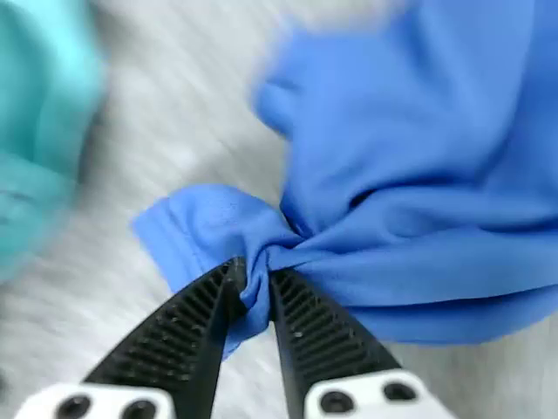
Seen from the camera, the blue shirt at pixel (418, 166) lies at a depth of 149 millimetres.
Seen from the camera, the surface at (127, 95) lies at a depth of 163 millimetres.
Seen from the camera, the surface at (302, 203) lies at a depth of 148 millimetres.
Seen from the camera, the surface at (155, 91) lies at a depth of 163 millimetres.
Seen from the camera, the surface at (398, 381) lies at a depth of 76 millimetres.
